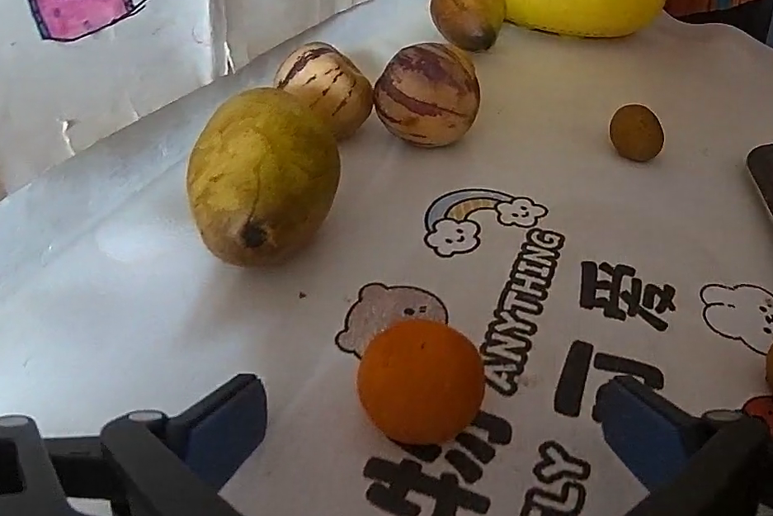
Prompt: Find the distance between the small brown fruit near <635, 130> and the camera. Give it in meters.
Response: Approximately 0.287 meters.

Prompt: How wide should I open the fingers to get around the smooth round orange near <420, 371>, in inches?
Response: Approximately 1.3 inches.

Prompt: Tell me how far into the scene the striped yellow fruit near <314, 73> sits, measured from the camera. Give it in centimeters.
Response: Approximately 26.0 centimeters.

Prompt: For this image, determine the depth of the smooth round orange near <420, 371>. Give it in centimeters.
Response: Approximately 14.7 centimeters.

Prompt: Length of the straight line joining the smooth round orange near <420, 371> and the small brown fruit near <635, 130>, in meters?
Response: Approximately 0.193 meters.

